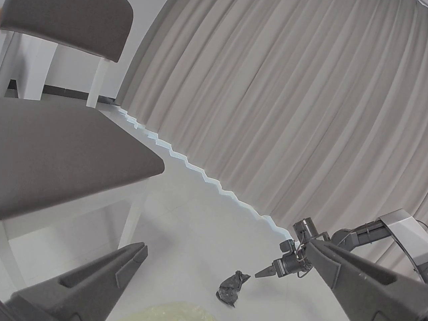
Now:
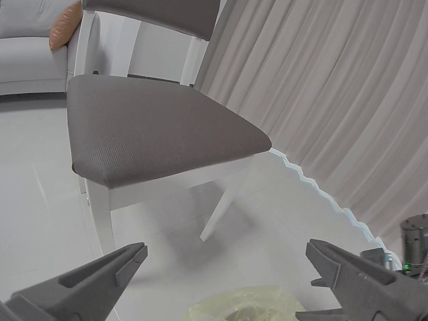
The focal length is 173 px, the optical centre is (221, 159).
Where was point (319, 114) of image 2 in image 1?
[235, 130]
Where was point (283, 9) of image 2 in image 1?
[209, 29]
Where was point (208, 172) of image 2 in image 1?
[98, 198]
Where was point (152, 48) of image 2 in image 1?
[75, 57]
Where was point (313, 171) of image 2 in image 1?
[231, 184]
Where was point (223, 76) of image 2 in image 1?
[145, 91]
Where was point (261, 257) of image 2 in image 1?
[179, 273]
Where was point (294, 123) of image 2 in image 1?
[212, 139]
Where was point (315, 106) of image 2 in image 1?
[231, 123]
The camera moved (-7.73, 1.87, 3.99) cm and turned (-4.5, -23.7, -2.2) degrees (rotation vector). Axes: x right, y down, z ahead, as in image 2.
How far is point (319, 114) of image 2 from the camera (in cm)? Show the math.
Match in image 1: (235, 130)
Lens distortion: too large to triangulate
Estimated depth ≈ 124.7 cm
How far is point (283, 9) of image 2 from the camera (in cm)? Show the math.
Match in image 1: (209, 29)
Lens distortion: too large to triangulate
Estimated depth ≈ 128.3 cm
